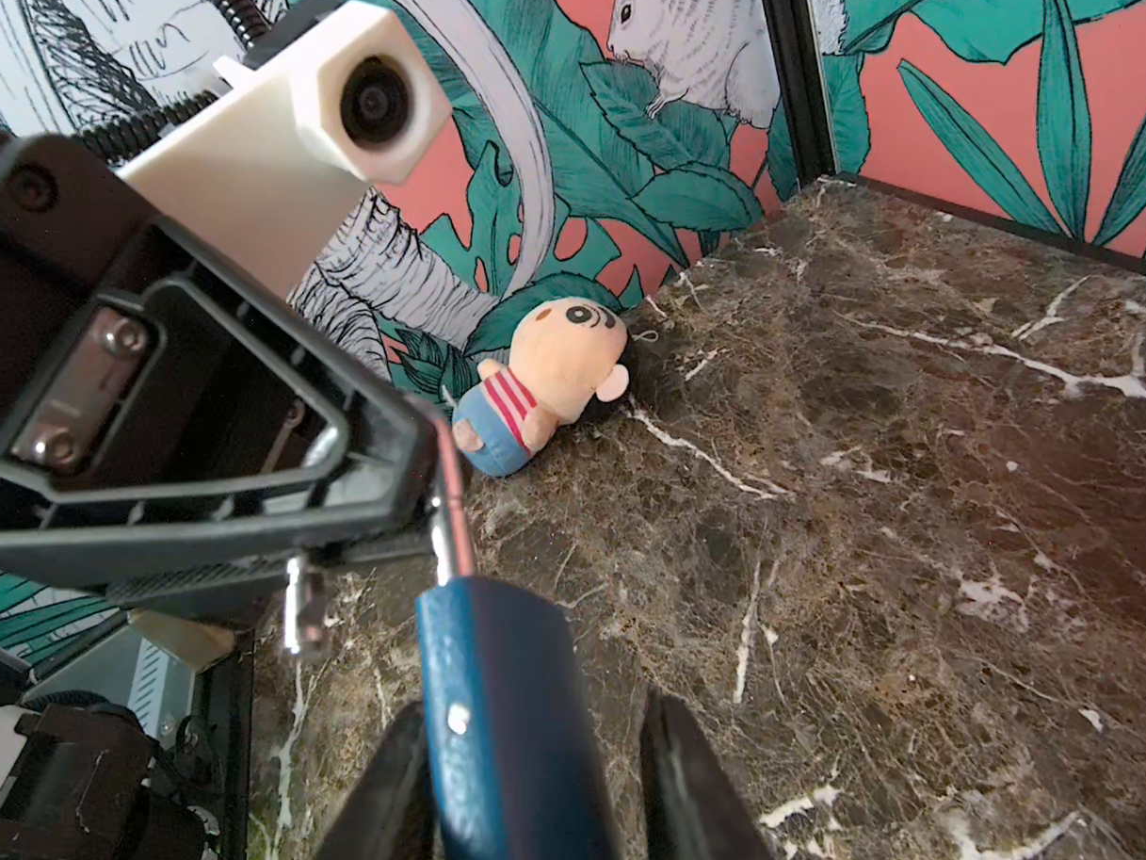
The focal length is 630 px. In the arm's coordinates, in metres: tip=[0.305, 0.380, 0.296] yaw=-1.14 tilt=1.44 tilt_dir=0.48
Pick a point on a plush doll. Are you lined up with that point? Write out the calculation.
Plush doll: pixel (571, 338)
Where the gripper would land, going straight down: (527, 731)
Error right in the picture ≈ -0.036 m (as if seen from straight overhead; perspective puts the point's pixel right of the landing spot)
Error up in the picture ≈ 0.391 m
Picture right, in the arm's axes = (cos(yaw), sin(yaw)) = (cos(-1.14), sin(-1.14)) = (0.418, -0.909)
Picture up, in the arm's axes = (-sin(yaw), cos(yaw)) = (0.909, 0.418)
Move = error right · picture right + error up · picture up = -0.036 · (0.418, -0.909) + 0.391 · (0.909, 0.418) = (0.340, 0.196) m
Target = tip + move = (0.305, 0.380) + (0.340, 0.196) = (0.645, 0.576) m
Distance to move = √(0.340² + 0.196²) = 0.392 m
Lined up (within 0.02 m)? 0.392 ≥ 0.02, so no
